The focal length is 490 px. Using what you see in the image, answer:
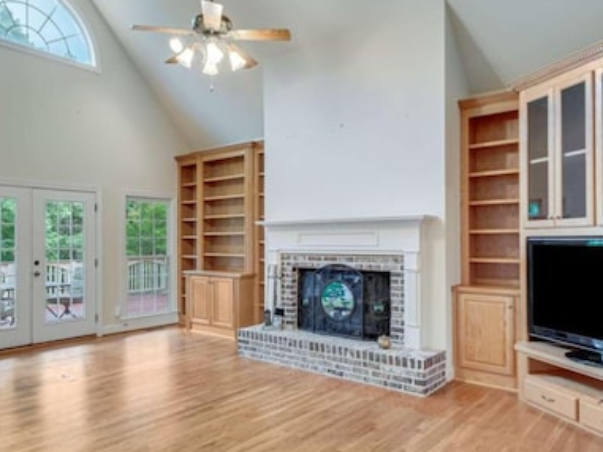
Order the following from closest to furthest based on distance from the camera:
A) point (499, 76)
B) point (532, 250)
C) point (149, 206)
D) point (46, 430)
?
point (46, 430)
point (532, 250)
point (499, 76)
point (149, 206)

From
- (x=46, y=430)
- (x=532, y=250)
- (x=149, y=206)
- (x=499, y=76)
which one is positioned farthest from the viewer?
(x=149, y=206)

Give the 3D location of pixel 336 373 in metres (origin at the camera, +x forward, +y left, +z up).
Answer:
(4.93, -0.33, -1.49)

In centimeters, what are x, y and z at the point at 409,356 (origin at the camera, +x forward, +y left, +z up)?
(458, -95, -120)

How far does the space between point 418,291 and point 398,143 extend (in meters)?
1.49

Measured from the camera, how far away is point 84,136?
6.56m

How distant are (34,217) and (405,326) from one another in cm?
466

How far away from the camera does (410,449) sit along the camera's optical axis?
3.22 m

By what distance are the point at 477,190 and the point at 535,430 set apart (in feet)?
8.20

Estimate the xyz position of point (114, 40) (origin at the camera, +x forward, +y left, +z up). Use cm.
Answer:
(700, 271, 267)

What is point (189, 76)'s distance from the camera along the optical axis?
22.3ft

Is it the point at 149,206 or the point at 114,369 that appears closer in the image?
the point at 114,369

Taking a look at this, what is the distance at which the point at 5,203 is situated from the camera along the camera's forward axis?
18.5 ft

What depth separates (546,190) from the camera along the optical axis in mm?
4401

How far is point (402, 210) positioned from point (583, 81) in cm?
172

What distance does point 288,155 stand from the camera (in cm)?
595

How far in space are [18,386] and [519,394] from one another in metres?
4.44

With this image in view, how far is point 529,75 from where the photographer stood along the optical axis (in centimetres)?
471

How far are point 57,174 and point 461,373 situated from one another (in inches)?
211

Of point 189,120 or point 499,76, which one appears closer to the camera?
point 499,76

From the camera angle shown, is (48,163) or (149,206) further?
(149,206)

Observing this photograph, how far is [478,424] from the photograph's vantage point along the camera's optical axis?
12.3ft

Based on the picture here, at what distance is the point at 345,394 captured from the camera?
4.37 metres
